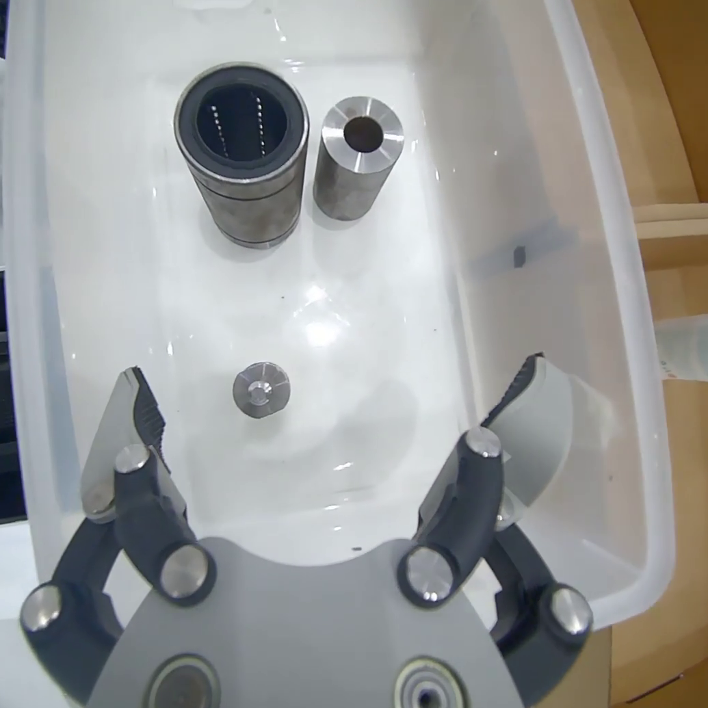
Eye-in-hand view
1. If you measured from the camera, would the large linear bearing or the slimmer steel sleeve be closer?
The large linear bearing
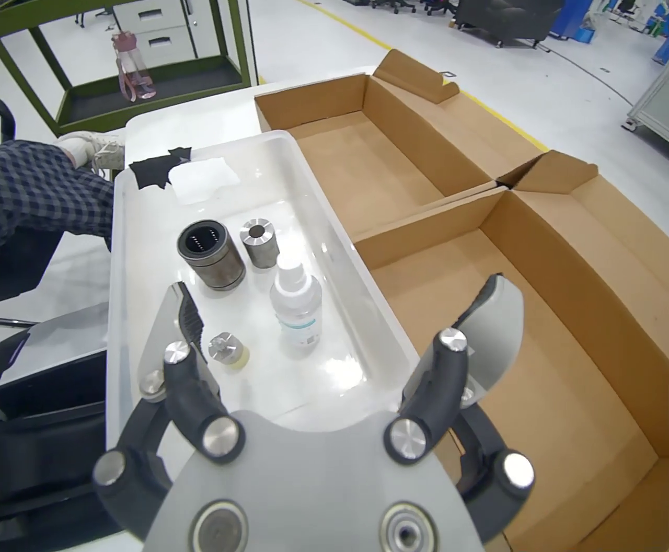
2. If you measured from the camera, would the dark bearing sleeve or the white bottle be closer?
The white bottle
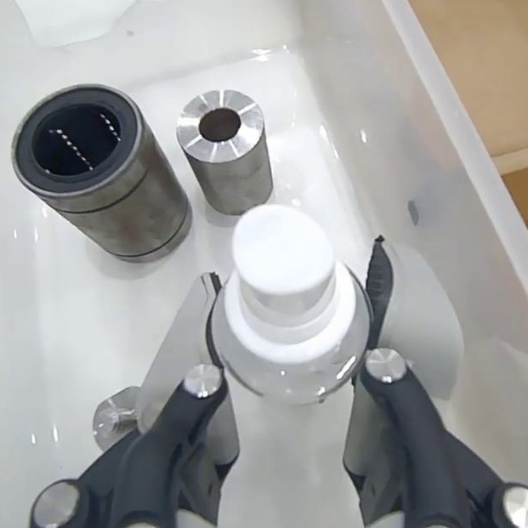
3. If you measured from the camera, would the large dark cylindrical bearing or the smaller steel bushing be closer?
The large dark cylindrical bearing
